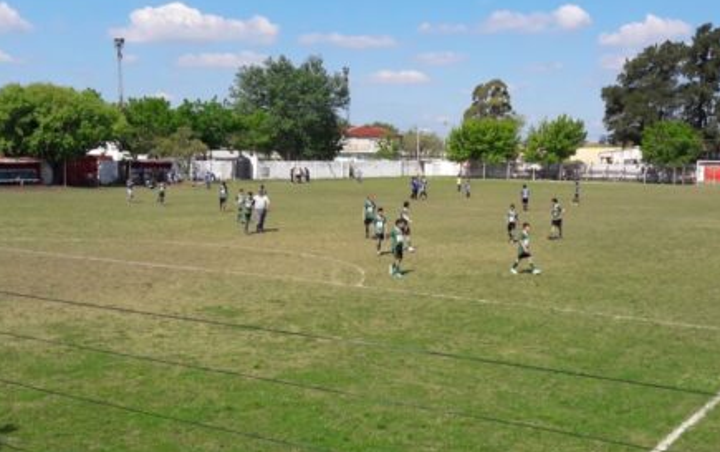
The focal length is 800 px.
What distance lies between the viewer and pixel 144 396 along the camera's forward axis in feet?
38.2

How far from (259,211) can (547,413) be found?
2421cm

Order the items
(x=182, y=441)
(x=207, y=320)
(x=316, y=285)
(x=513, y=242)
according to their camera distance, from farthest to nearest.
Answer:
1. (x=513, y=242)
2. (x=316, y=285)
3. (x=207, y=320)
4. (x=182, y=441)

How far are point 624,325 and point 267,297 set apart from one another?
826cm

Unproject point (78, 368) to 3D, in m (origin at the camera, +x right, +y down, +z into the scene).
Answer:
(-4.44, 2.25, 13.07)

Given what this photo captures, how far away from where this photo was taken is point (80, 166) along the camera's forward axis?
2988 inches

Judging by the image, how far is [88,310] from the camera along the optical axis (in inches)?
693

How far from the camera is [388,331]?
1559 cm

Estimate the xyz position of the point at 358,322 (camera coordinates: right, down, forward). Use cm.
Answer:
(-2, 197, 1651)

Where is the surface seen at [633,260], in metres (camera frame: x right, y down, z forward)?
(8.90, 1.14, 25.50)

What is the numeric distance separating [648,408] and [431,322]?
6.10m

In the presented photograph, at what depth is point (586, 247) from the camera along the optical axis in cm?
2929

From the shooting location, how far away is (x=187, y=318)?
660 inches

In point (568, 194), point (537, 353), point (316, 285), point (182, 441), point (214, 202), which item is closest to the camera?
point (182, 441)

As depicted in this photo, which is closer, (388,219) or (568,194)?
(388,219)

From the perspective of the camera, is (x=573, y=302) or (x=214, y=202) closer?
(x=573, y=302)

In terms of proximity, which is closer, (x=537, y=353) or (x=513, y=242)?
(x=537, y=353)

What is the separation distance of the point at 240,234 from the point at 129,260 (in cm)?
857

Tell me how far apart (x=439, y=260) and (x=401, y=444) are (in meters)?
16.1

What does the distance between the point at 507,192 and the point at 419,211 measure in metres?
25.8

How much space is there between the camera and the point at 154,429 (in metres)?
10.3

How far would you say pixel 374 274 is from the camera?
75.1 feet

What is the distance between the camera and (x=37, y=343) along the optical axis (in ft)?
48.0
